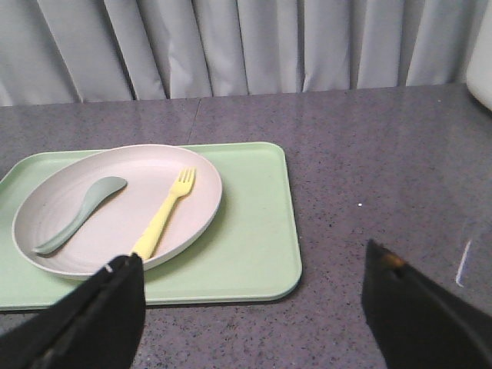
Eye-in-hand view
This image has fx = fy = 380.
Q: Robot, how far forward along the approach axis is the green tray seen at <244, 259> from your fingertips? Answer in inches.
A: 9.0
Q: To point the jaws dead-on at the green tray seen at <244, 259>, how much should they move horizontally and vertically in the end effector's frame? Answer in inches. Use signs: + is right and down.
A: [-0.1, 5.5]
